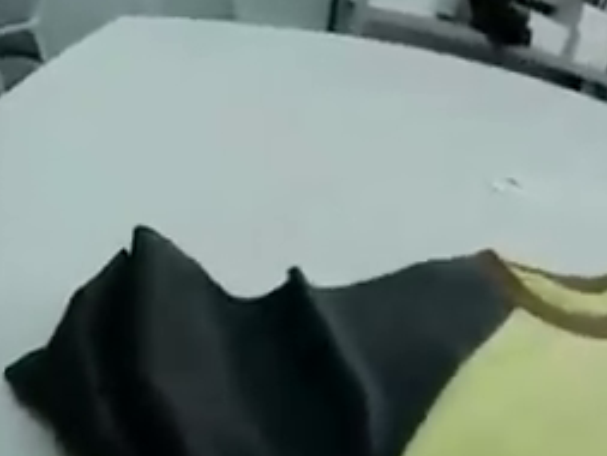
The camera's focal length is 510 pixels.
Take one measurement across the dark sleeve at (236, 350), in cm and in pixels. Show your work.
Physical size ≈ 12.8 cm
Edges: (107, 269), (399, 453)
Size in pixels = sqrt((399 - 107)^2 + (453 - 269)^2) = 345 px
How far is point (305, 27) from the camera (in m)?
2.263
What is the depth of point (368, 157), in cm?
39.9
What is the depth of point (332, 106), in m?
0.490
